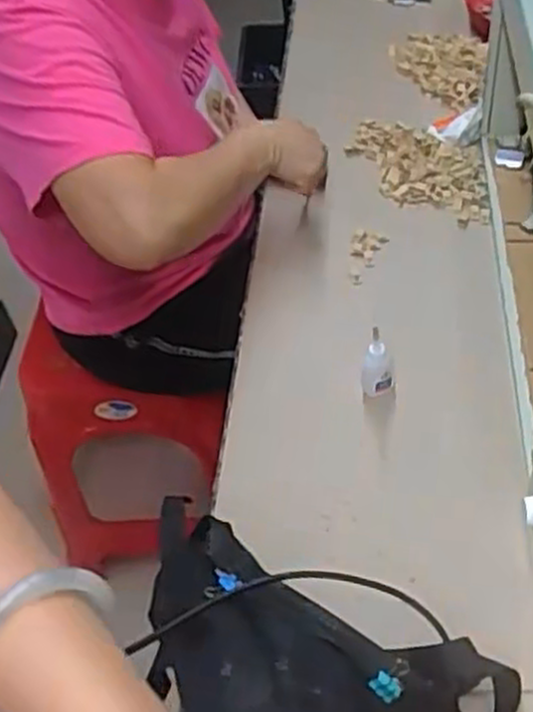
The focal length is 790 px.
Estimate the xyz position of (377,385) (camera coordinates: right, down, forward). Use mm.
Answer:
(117, 30, 803)

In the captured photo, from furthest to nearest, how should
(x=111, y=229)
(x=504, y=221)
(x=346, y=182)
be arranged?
(x=346, y=182), (x=504, y=221), (x=111, y=229)

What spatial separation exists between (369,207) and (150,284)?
0.979 feet

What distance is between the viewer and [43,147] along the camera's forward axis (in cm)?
75.9

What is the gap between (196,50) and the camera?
1009mm

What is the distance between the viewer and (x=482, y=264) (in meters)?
0.913

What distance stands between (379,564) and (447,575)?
6.0 centimetres

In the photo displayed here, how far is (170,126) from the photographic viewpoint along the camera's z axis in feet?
2.929

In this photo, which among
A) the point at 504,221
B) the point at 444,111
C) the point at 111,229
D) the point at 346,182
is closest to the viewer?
the point at 111,229

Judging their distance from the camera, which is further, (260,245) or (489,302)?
(260,245)

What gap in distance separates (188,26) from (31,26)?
29.2 cm

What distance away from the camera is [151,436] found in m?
1.255

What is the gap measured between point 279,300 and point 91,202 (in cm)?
27.4

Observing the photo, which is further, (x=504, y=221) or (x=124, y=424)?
(x=124, y=424)

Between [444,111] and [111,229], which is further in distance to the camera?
[444,111]

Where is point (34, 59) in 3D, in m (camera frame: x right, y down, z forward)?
(-0.206, -0.270, 0.755)

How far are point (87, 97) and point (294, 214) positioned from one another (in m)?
0.355

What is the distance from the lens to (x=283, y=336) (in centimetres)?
90.6

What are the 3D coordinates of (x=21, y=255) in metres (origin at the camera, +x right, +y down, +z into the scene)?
(-0.302, -0.127, 1.049)

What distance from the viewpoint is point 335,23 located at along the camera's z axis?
4.906 feet

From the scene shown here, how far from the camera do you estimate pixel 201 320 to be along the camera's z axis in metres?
1.093

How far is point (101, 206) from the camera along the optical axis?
72.7 centimetres

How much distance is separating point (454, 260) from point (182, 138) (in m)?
0.345
